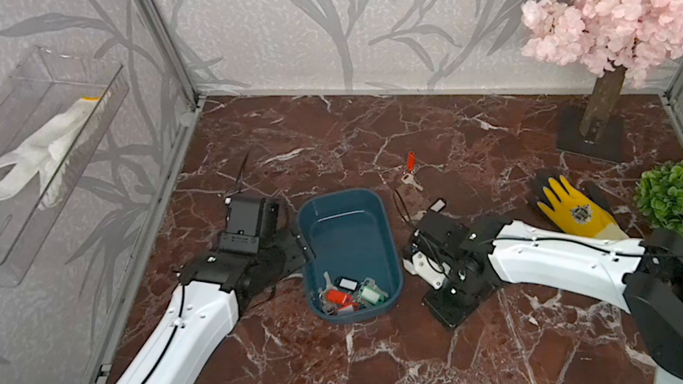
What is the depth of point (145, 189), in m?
1.092
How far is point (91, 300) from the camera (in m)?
0.900
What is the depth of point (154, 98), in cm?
112.5
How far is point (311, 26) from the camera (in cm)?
112.8
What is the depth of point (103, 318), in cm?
92.8
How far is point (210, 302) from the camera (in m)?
0.537
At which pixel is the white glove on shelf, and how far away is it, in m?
(47, 156), 0.644 m
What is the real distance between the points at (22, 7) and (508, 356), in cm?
92.6
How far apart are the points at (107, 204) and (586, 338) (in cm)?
89.7
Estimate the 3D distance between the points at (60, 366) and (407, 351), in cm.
56.0
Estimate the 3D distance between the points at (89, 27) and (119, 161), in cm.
25.9
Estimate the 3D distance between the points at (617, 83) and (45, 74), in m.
1.007
